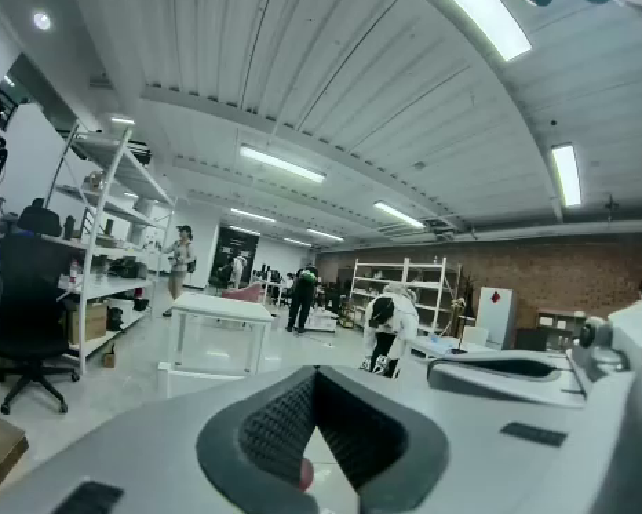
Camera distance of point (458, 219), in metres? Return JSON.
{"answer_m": 3.78}
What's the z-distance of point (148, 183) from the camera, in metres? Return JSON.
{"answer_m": 1.98}
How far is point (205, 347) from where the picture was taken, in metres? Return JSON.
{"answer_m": 2.35}
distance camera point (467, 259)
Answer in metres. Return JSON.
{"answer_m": 3.84}
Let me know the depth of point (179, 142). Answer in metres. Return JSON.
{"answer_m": 2.90}
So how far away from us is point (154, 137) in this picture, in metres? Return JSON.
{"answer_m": 2.40}
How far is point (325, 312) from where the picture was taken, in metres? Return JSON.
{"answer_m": 4.62}
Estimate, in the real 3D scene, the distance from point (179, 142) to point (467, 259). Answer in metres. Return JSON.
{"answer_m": 5.93}
